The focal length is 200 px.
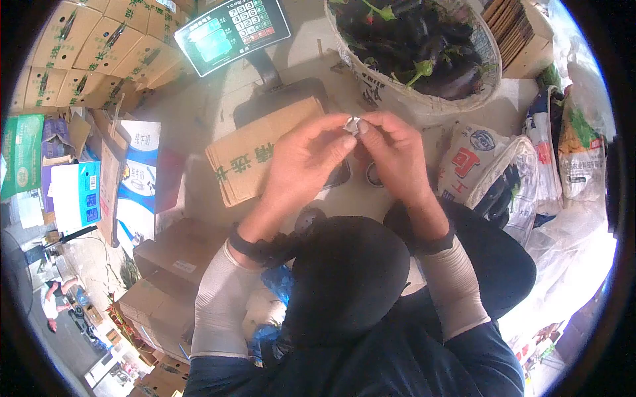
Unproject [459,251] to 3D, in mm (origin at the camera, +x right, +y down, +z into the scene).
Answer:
(231, 101, 244)

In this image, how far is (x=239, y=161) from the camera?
1.342 ft

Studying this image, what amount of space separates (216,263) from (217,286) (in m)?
0.034

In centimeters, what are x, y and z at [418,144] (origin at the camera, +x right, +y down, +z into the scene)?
(12.4, -4.9, 21.0)

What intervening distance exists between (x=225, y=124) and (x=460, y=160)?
2.693 ft

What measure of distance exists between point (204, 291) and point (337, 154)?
28.2 centimetres

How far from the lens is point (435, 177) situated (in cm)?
63.1

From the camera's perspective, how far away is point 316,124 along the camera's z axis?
0.727ft

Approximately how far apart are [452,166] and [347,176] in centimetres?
34.6

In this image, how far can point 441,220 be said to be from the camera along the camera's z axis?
0.233m

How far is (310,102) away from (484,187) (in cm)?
54.1

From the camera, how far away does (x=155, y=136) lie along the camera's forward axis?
0.449 m

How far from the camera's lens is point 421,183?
0.216m

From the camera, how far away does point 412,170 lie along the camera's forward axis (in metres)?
0.209

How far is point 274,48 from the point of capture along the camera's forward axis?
0.628m

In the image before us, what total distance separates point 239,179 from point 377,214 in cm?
49.4

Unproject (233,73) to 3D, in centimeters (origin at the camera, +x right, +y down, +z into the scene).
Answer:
(-29.9, -44.2, 65.8)

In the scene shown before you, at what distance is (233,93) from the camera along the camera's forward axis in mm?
667
